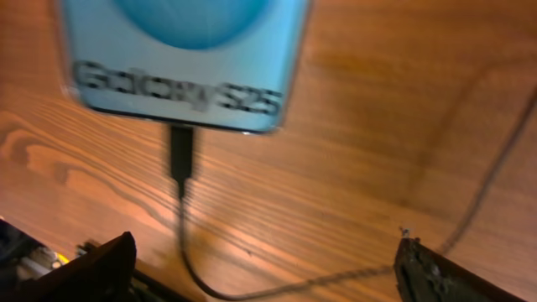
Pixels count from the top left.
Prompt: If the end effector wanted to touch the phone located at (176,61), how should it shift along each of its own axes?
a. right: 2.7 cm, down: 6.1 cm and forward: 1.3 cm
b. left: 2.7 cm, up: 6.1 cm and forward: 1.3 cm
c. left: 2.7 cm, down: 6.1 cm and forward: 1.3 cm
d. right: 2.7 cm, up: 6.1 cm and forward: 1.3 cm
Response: b.

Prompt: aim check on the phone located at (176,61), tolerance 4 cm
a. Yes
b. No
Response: b.

